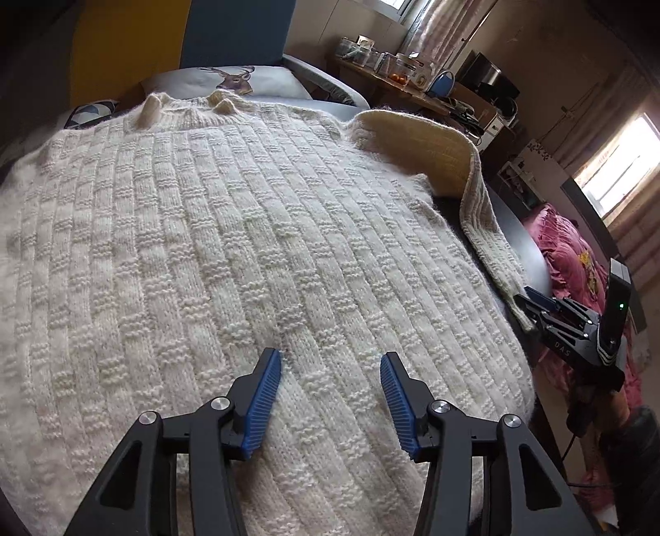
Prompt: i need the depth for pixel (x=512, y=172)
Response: That's 184.6 centimetres.

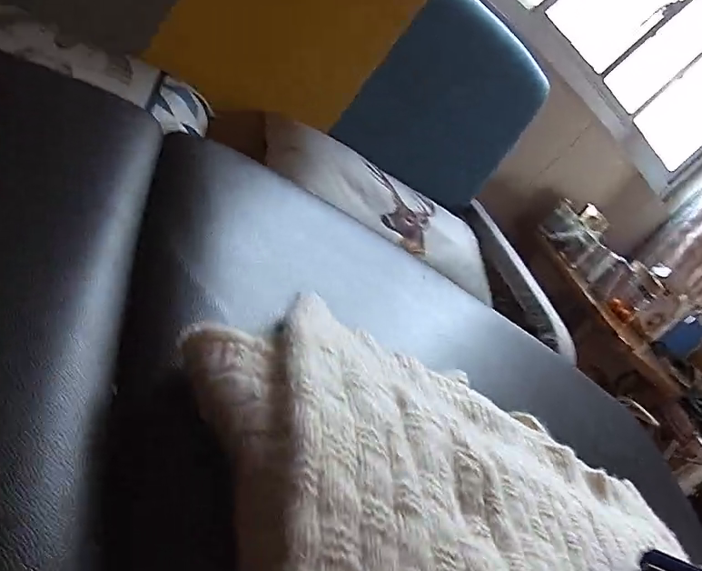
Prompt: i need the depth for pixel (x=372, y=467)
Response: That's 19.1 centimetres.

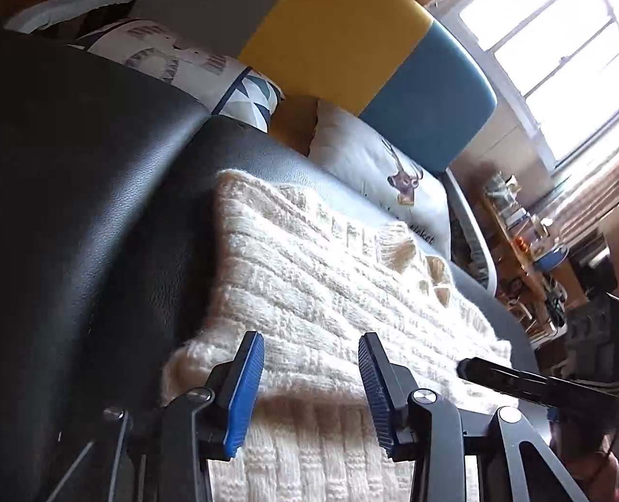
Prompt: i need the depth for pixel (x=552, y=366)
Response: That's 181.3 centimetres.

